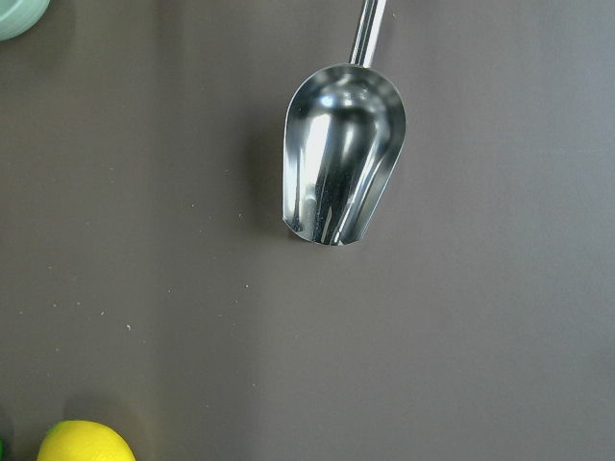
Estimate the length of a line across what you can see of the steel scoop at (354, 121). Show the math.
Real span ≈ 9.4 cm
Edge pixels: (286, 119), (404, 124)
Span in pixels = √((404 - 286)² + (124 - 119)²) = 118 px
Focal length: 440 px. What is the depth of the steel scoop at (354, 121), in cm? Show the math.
Distance = focal length × real span / span in pixels = 440 × 9.4 / 118 = 35.1 cm
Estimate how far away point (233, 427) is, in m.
0.388
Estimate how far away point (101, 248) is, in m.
0.402
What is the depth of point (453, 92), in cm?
38.8
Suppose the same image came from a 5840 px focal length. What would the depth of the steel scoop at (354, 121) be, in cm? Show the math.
Distance = focal length × real span / span in pixels = 5840 × 9.4 / 118 = 465.2 cm
